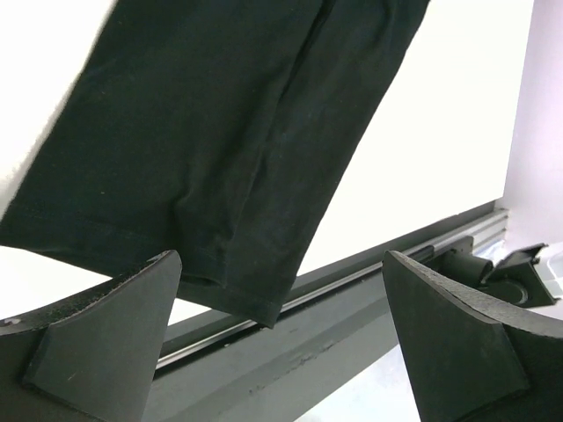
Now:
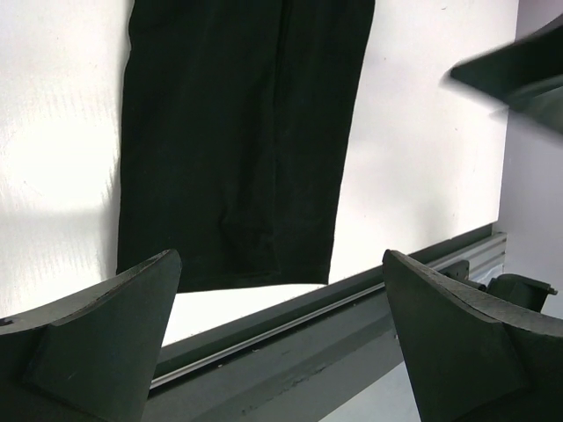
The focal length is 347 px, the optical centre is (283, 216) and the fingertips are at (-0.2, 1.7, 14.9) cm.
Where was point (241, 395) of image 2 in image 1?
[248, 374]
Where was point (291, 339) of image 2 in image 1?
[299, 317]
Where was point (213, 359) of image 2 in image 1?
[218, 337]
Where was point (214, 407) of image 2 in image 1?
[220, 388]
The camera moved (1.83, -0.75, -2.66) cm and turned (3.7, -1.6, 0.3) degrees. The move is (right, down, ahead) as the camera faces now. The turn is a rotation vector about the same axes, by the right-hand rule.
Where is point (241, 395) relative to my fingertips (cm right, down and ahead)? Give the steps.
Same point in image 1: (248, 374)
Lens distortion: small
Corrected for the turn = (248, 374) rotated by (-3.7, 1.6, -0.3) degrees = (258, 402)
Disparity in x = 258 - 241 = 17 px
Pixels from centre = 258 - 283 = -25 px
Depth = (focal length * move right - pixels from centre * move ahead) / disparity = (347 * 1.83 - (-25) * (-2.66)) / 17 = (635.01 - 66.5) / 17 = 568.51 / 17 = 33.4 cm
Right of the camera ≈ -4.1 cm
Down from the camera ≈ 17.4 cm
Offset = (right, down, depth) - fingertips = (-4.1, 17.4, 33.4) - (-0.2, 1.7, 14.9) = (-3.9, 15.7, 18.5) cm
Between the fingers? no
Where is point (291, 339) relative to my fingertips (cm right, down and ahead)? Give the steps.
Same point in image 1: (299, 317)
Lens distortion: small
Corrected for the turn = (299, 317) rotated by (-3.7, 1.6, -0.3) degrees = (310, 342)
Disparity in x = 310 - 291 = 19 px
Pixels from centre = 310 - 283 = 27 px
Depth = (focal length * move right - pixels from centre * move ahead) / disparity = (347 * 1.83 - 27 * (-2.66)) / 19 = (635.01 - (-71.82)) / 19 = 706.83 / 19 = 37.2 cm
Right of the camera = (x - centre x) * depth / focal length = (291 - 283) * 37.2 / 347 = 0.9 cm
Down from the camera = (y - centre y) * depth / focal length = (339 - 216) * 37.2 / 347 = 13.2 cm
Offset = (right, down, depth) - fingertips = (0.9, 13.2, 37.2) - (-0.2, 1.7, 14.9) = (1.1, 11.5, 22.3) cm
Between the fingers? no
